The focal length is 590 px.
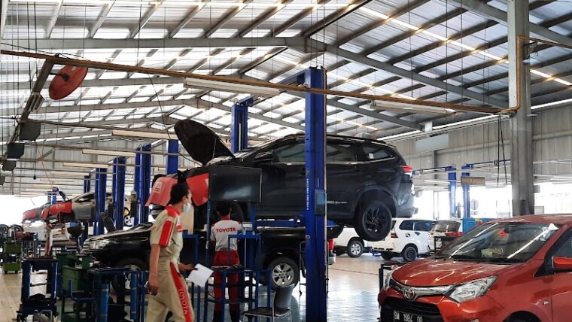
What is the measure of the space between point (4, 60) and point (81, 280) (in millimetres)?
7794

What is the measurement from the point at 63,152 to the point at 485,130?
72.6 ft

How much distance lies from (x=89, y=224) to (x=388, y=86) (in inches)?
443

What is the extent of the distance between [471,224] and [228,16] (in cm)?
855

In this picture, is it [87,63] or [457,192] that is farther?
[457,192]

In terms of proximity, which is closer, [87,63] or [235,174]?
[87,63]

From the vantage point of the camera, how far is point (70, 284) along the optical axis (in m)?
6.20

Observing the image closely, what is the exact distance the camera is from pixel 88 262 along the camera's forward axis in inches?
240

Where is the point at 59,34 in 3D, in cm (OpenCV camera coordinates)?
(-462, -256, 1196)

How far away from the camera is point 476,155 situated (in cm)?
2322

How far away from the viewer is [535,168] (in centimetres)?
2216

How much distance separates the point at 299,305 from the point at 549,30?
27.0ft

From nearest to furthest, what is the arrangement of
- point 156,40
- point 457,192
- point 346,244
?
point 156,40
point 346,244
point 457,192

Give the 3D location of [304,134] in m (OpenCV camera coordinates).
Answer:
(0.28, -0.41, 8.95)

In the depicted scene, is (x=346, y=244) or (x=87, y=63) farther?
(x=346, y=244)

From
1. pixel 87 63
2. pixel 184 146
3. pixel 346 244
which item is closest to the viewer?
pixel 87 63

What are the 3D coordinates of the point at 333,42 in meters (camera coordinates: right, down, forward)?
(1.31, -3.25, 16.12)

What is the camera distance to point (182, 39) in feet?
43.8

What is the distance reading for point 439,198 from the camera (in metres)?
29.1

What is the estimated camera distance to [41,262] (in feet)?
24.7

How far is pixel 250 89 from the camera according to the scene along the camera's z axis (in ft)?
28.6

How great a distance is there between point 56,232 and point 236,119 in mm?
12149

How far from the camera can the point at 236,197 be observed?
722 centimetres
